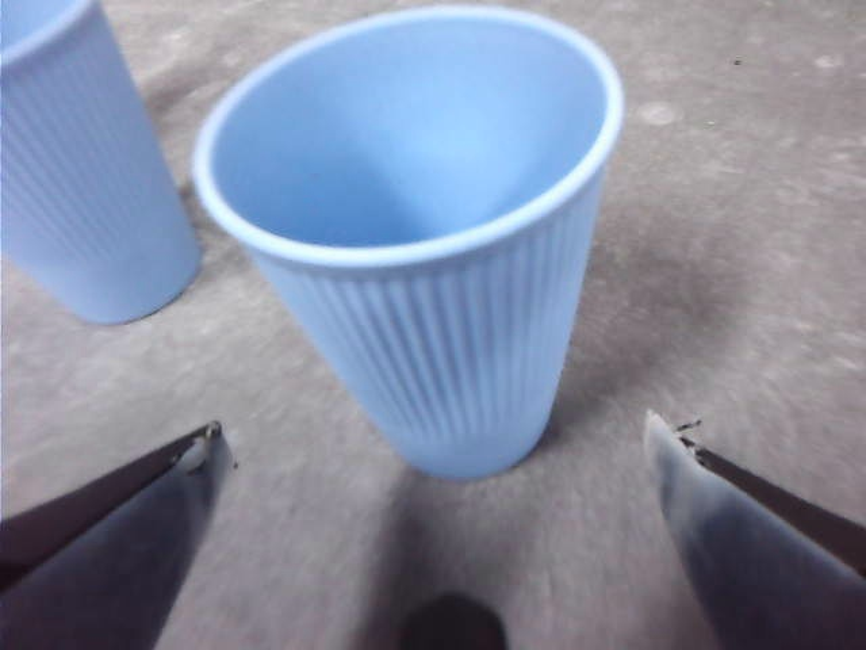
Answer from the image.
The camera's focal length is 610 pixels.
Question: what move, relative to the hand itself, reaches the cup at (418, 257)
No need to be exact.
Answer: left: 0 cm, up: 5 cm, back: 2 cm

